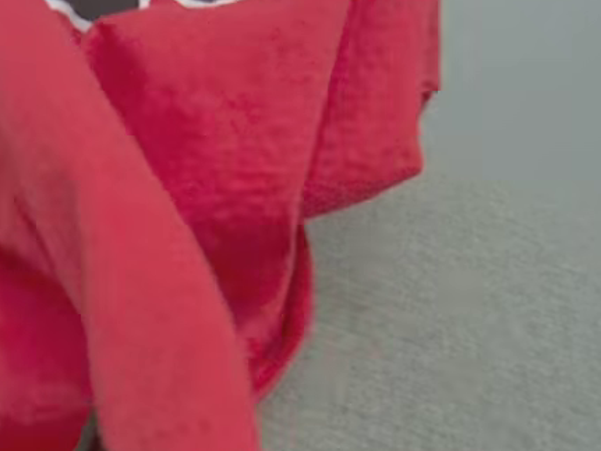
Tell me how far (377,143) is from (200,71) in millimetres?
48

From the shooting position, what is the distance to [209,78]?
15.0cm

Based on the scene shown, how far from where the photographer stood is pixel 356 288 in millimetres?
223

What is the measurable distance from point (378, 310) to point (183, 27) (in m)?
0.107

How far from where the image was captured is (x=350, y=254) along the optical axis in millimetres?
237

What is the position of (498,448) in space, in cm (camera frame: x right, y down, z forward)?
(5.2, 6.0, 19.3)

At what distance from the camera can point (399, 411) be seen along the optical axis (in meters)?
0.189

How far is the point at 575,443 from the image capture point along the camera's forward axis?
20.8 centimetres

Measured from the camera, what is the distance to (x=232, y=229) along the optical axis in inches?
5.66

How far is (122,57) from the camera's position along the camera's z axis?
0.484 feet

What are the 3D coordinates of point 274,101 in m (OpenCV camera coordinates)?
(-0.006, -0.026, 0.152)

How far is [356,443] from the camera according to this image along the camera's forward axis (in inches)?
6.89

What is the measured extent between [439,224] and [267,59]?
0.455 ft

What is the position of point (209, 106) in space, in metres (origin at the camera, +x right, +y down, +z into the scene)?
(-0.019, -0.025, 0.148)

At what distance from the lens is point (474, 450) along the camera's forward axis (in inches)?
7.47
